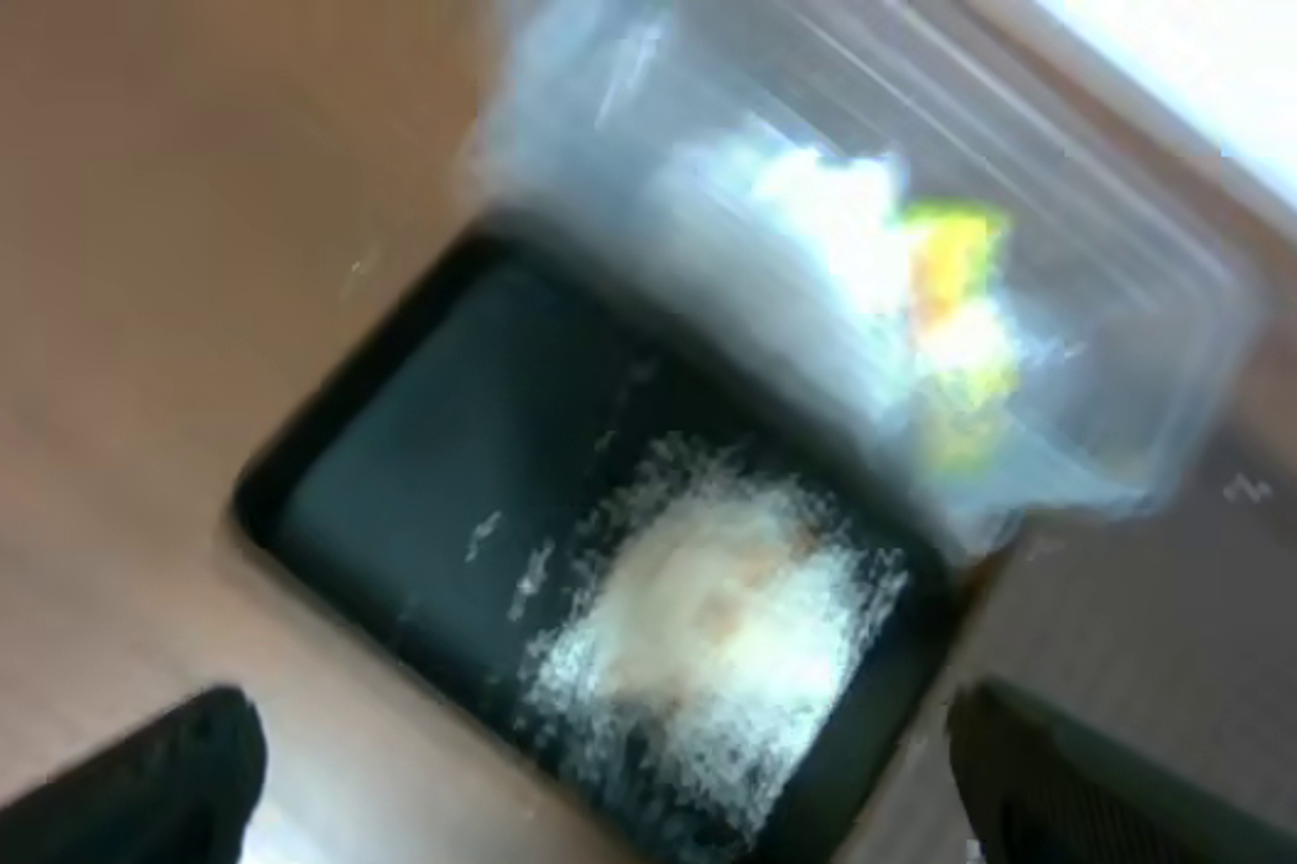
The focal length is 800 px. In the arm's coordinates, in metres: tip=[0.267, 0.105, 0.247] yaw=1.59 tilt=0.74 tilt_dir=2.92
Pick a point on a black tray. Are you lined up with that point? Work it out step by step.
Black tray: at (400, 490)
Going straight down, the gripper lands at: (468, 669)
Error right in the image ≈ -0.034 m
Error up in the image ≈ 0.075 m
Image right, in the arm's axes = (cos(yaw), sin(yaw)) = (cos(1.59), sin(1.59)) = (-0.019, 1.000)
Image up, in the arm's axes = (-sin(yaw), cos(yaw)) = (-1.000, -0.019)
Move = error right * image right + error up * image up = -0.034 * (-0.019, 1.000) + 0.075 * (-1.000, -0.019) = (-0.074, -0.035) m
New position = tip + move = (0.267, 0.105) + (-0.074, -0.035) = (0.193, 0.070) m
Distance to move = sqrt((-0.074)^2 + (-0.035)^2) = 0.082 m
Lined up (within 0.02 m)? 0.082 >= 0.02, so no
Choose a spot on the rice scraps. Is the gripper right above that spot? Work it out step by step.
Rice scraps: at (718, 610)
Going straight down, the gripper lands at: (468, 669)
Error right in the image ≈ 0.110 m
Error up in the image ≈ 0.026 m
Image right, in the arm's axes = (cos(yaw), sin(yaw)) = (cos(1.59), sin(1.59)) = (-0.019, 1.000)
Image up, in the arm's axes = (-sin(yaw), cos(yaw)) = (-1.000, -0.019)
Move = error right * image right + error up * image up = 0.110 * (-0.019, 1.000) + 0.026 * (-1.000, -0.019) = (-0.028, 0.110) m
New position = tip + move = (0.267, 0.105) + (-0.028, 0.110) = (0.239, 0.215) m
Distance to move = sqrt((-0.028)^2 + 0.110^2) = 0.114 m
Lined up (within 0.02 m)? 0.114 >= 0.02, so no
